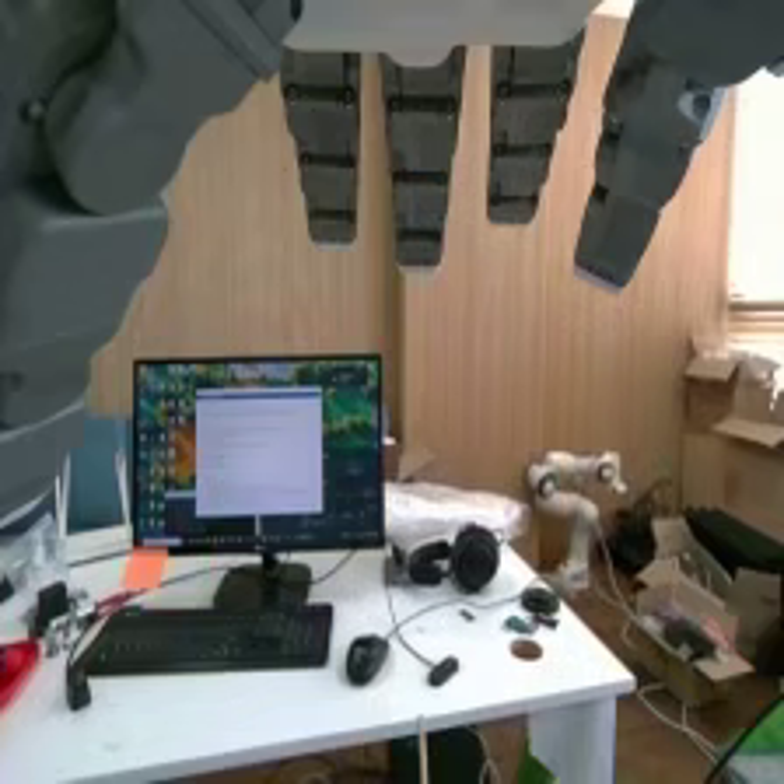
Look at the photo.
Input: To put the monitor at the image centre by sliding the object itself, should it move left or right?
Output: Right.
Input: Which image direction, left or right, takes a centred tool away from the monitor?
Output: Right.
